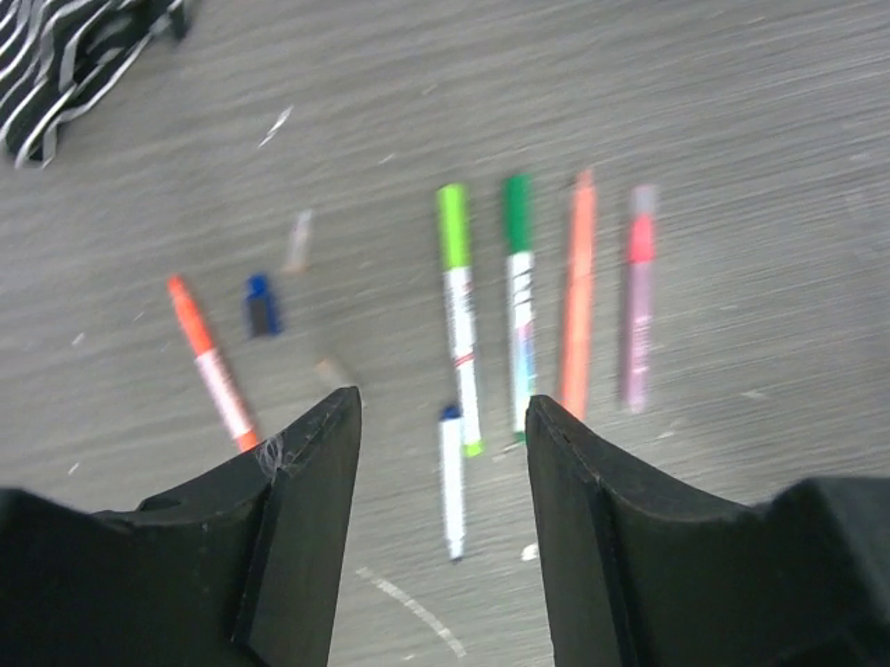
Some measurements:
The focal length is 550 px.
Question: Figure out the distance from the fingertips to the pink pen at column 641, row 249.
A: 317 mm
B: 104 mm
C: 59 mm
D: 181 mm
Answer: D

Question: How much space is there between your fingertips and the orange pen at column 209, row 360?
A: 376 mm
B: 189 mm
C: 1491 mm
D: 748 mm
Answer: B

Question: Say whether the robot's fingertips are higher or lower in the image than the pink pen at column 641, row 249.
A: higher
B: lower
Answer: B

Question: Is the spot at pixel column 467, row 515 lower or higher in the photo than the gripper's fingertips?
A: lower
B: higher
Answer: A

